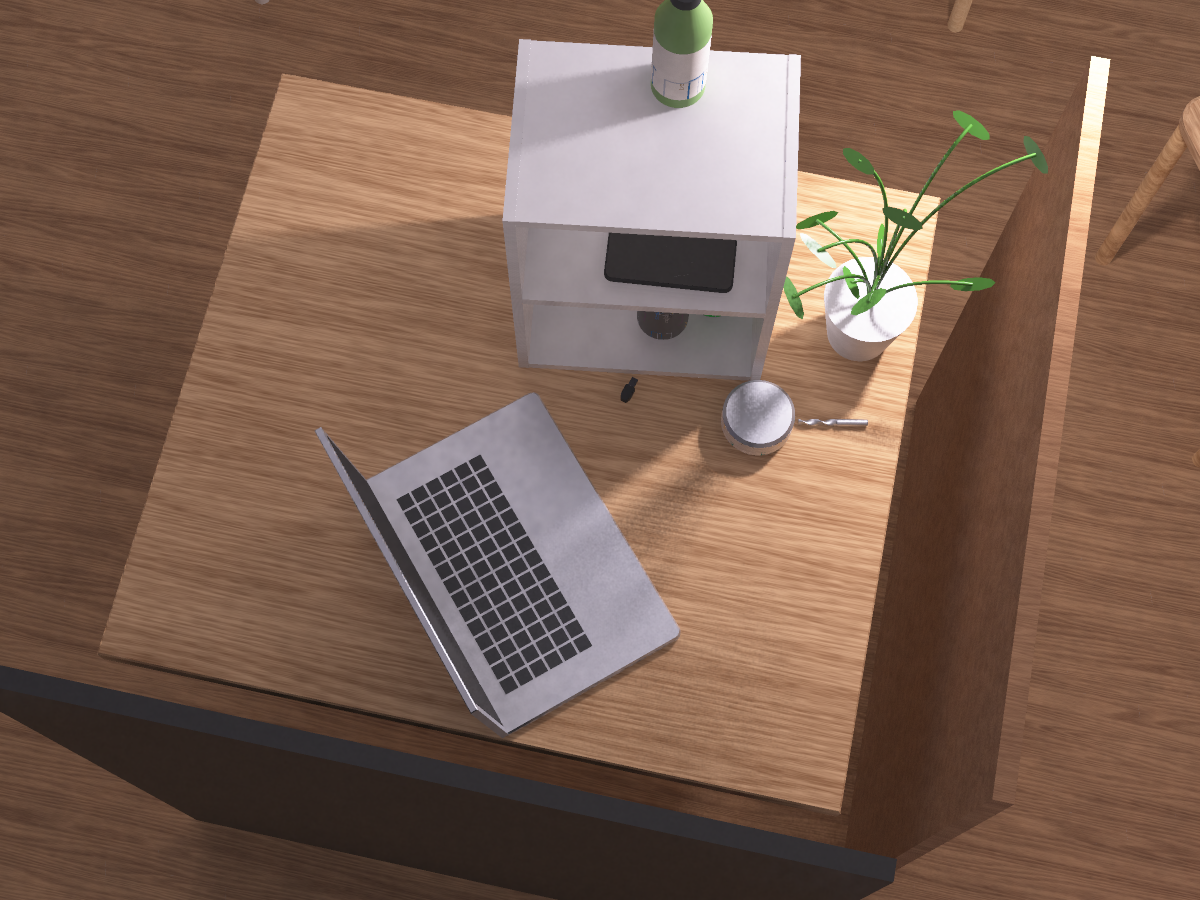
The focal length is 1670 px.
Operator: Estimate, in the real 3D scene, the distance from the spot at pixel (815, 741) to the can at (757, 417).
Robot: 0.38 m
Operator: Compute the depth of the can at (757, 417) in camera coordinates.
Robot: 1.95 m
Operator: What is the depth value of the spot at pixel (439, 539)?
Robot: 1.92 m
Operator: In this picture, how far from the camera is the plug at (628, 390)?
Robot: 1.98 m
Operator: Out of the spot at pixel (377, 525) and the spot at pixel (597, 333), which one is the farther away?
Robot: The spot at pixel (597, 333)
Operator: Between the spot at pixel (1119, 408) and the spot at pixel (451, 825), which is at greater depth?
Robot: The spot at pixel (1119, 408)
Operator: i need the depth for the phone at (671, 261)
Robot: 1.83 m
